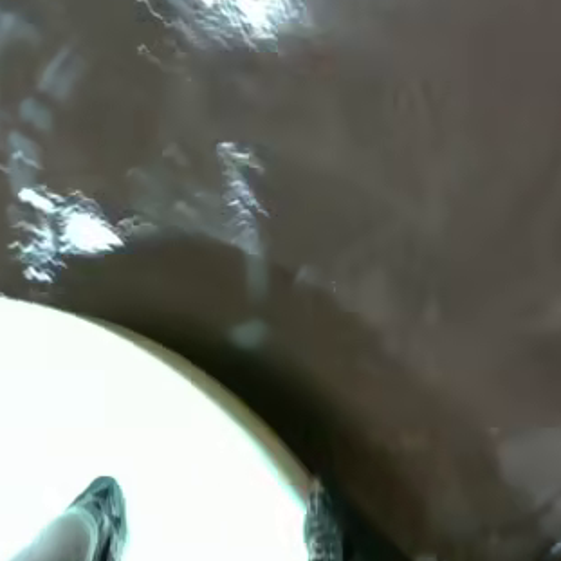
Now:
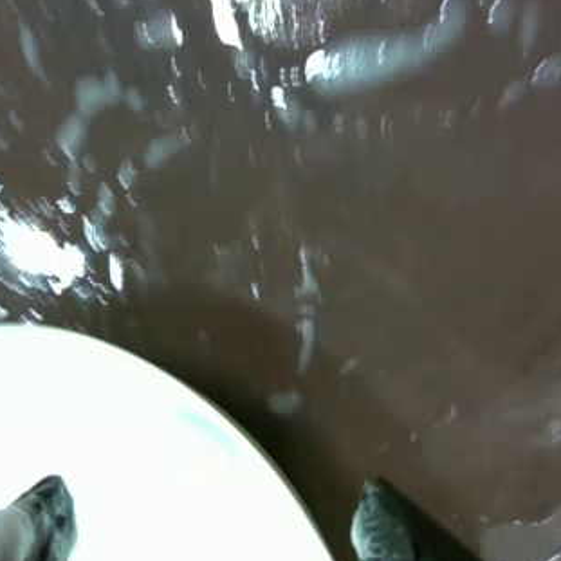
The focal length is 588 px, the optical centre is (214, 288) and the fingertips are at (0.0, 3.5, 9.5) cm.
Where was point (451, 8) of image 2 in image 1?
out of view
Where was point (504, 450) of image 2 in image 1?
[508, 340]
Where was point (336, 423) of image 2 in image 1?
[306, 347]
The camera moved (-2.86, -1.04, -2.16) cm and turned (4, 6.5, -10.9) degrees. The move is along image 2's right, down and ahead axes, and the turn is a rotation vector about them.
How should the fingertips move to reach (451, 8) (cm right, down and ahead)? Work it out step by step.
Match in image 1: out of view, so can't triangulate
Estimated depth: about 12.5 cm
Right of the camera = (x - centre x) * depth / focal length = (451 - 214) * 12.5 / 588 = 5.0 cm
Down from the camera = (y - centre y) * depth / focal length = (8 - 288) * 12.5 / 588 = -6.0 cm
Offset = (right, down, depth) - fingertips = (5.0, -6.0, 12.5) - (0.0, 3.5, 9.5) = (5.0, -9.5, 3.0) cm
Is that point where the fingertips would close? no
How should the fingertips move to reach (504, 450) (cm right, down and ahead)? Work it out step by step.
Match in image 1: (508, 340)
Lens distortion: small
Without the rotation = (508, 340) rotated by (-4, -6.5, 10.9) degrees = (414, 425)
Parallax in x = 414 - 504 = -90 px
Pixels from centre = 414 - 214 = 200 px
Depth = (focal length * move right - pixels from centre * move ahead) / parallax = (588 * (-2.86) - 200 * (-2.16)) / (-90) = (-1681.68 - (-432)) / (-90) = -1249.68 / (-90) = 13.9 cm
Right of the camera = (x - centre x) * depth / focal length = (504 - 214) * 13.9 / 588 = 6.9 cm
Down from the camera = (y - centre y) * depth / focal length = (450 - 288) * 13.9 / 588 = 3.8 cm
Offset = (right, down, depth) - fingertips = (6.9, 3.8, 13.9) - (0.0, 3.5, 9.5) = (6.9, 0.3, 4.4) cm
Is that point where the fingertips would close? no
